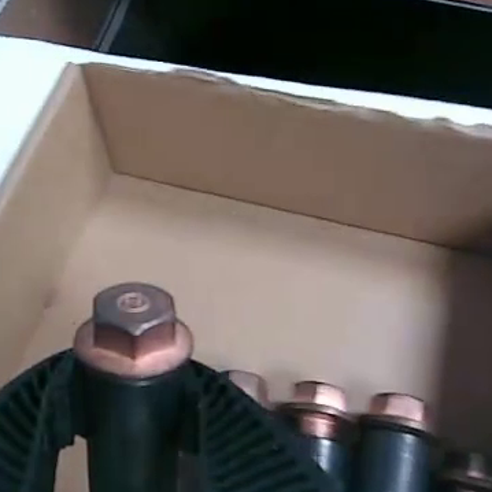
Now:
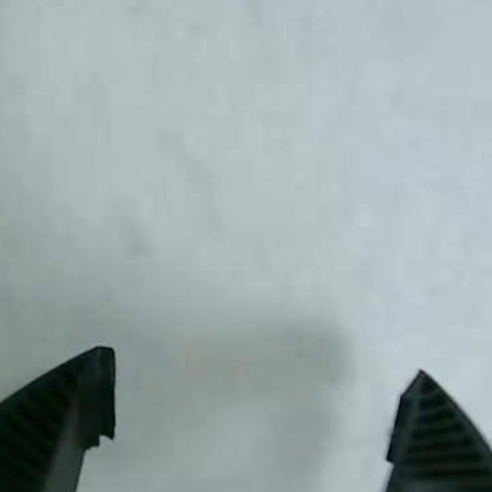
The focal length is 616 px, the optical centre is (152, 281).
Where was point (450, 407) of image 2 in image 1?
on the gripper
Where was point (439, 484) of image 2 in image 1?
on the gripper
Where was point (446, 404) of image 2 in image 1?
on the gripper
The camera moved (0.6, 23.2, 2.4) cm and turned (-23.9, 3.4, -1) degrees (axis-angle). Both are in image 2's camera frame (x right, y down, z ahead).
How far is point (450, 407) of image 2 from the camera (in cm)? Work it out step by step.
Match in image 1: it moves with the camera, so can't triangulate
Depth ≈ 10.9 cm
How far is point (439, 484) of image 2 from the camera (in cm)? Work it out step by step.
Match in image 1: it moves with the camera, so can't triangulate
Depth ≈ 9.2 cm
